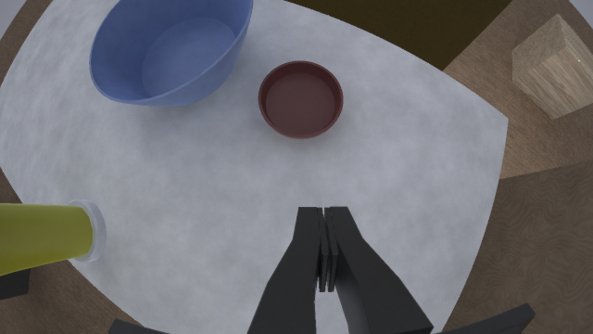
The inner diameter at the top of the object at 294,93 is 4 in.
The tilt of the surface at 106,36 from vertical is 17°.
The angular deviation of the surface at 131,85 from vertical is 21°.
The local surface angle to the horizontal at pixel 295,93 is 0°.
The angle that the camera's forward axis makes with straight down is 9°.
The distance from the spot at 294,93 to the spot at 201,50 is 6 in.
